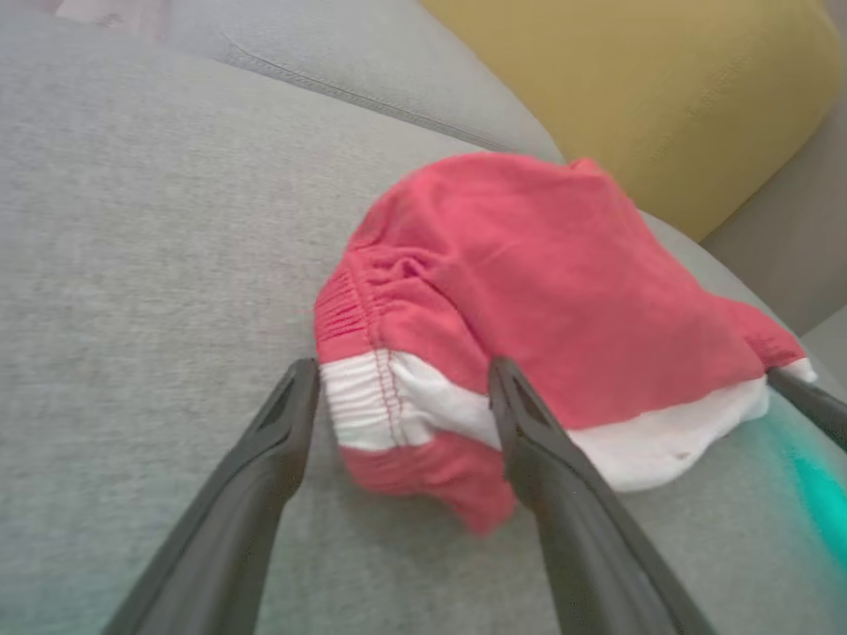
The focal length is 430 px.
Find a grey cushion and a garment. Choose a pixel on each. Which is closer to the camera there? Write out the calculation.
Grey cushion: pixel (367, 51), depth ≈ 51.1 cm
Garment: pixel (504, 263), depth ≈ 13.0 cm
Compare the depths: 13.0 < 51.1
Closer: garment
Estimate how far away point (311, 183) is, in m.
0.194
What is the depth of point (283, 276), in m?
0.148
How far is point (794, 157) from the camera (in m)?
0.710
